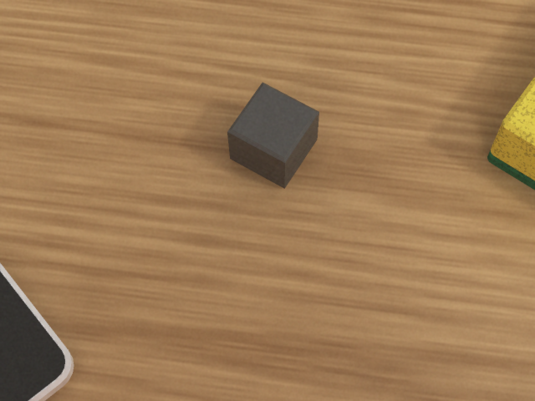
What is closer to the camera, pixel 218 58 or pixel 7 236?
pixel 7 236

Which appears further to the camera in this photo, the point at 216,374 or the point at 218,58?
the point at 218,58

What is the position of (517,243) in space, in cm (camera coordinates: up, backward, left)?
(-1.8, -40.7, -10.3)

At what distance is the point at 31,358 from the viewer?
0.381 meters

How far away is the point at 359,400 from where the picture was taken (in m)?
0.381

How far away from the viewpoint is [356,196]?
0.417 metres

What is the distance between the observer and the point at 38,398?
0.376 meters

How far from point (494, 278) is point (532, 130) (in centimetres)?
6.2

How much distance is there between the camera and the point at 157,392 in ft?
1.258

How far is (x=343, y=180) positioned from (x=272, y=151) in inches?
1.60

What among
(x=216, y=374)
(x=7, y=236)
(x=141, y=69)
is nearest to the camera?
(x=216, y=374)

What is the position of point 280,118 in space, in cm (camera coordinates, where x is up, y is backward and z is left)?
(3.3, -40.1, -0.5)

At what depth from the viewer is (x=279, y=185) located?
41.7 centimetres

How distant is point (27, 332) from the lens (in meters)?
0.385

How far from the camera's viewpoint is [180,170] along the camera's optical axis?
1.387 ft

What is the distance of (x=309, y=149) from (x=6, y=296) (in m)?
0.139

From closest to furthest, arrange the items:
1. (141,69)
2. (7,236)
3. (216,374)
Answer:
(216,374)
(7,236)
(141,69)

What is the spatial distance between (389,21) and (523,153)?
0.313ft

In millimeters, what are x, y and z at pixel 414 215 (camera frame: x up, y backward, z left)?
(-6, -413, -61)

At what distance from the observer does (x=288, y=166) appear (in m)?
0.404

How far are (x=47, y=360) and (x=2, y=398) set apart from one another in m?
0.022

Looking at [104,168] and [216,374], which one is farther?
[104,168]

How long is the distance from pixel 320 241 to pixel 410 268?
1.52 inches
